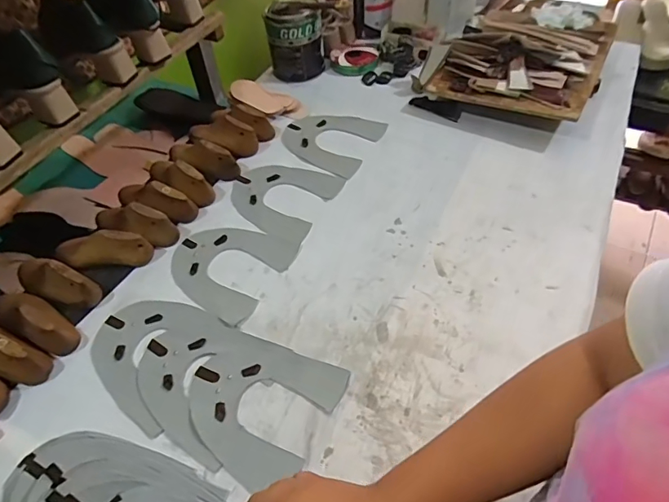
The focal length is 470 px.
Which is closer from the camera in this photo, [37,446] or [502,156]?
[37,446]

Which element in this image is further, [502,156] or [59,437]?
[502,156]

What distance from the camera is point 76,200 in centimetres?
95.3

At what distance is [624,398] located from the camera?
21.8 centimetres

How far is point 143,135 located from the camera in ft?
3.614

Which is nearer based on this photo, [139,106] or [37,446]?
[37,446]

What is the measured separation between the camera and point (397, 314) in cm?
59.2

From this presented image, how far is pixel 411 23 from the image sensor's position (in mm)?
1020

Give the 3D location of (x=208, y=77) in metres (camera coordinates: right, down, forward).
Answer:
(-0.297, -0.410, 1.104)

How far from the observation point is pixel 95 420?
524mm

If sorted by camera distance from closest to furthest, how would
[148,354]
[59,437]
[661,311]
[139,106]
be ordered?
[661,311], [59,437], [148,354], [139,106]

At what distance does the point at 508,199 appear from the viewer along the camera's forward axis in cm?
71.2

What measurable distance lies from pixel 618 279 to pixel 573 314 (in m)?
1.127

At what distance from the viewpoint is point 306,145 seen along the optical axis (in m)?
0.819

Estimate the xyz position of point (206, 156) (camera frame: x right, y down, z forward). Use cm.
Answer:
(-20.7, -15.2, 75.7)

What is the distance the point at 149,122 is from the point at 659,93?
1.208 metres

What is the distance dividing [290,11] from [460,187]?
46.9 cm

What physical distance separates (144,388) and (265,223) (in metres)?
0.282

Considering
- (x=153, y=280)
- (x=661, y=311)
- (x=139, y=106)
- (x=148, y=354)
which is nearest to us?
(x=661, y=311)

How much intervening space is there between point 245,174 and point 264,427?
41.9cm

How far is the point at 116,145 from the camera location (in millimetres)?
1074

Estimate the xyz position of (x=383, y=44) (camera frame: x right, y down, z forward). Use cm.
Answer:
(10.1, -43.1, 97.6)

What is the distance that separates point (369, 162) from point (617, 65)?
56.0 cm
